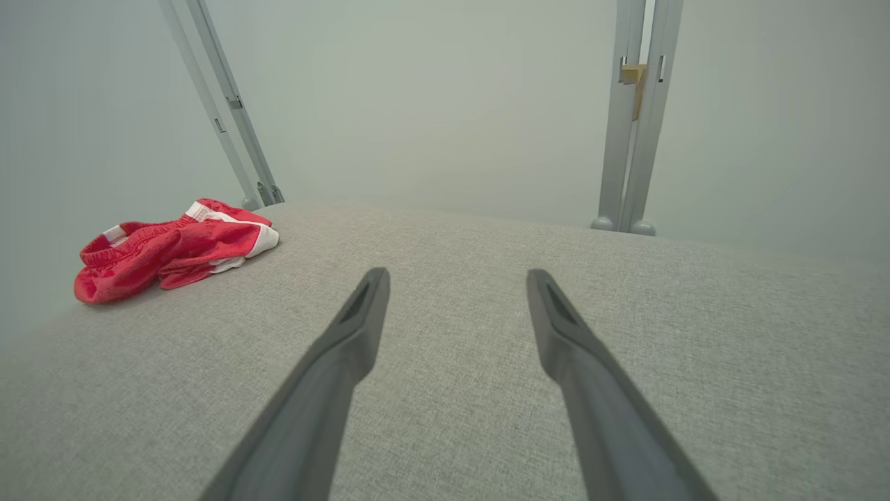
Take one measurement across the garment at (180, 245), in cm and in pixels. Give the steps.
True size ≈ 22.9 cm
Opposite edges: (76, 277), (268, 220)
Apparent size = √((268 - 76)² + (277 - 220)²) = 200 px
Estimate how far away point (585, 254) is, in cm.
31.3
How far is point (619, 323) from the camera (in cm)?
23.2
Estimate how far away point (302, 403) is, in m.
0.07
